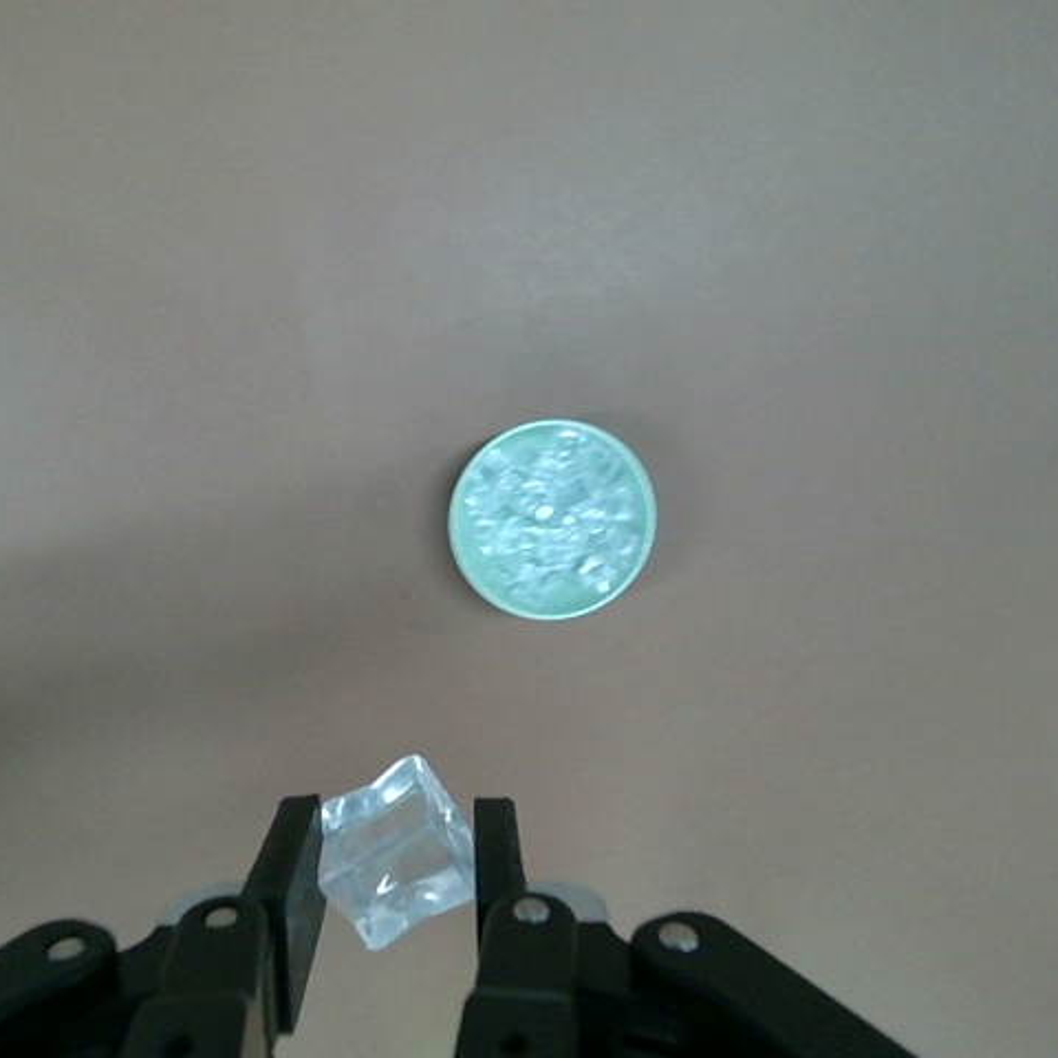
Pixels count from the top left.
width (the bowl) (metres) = 0.14
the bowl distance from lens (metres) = 0.58
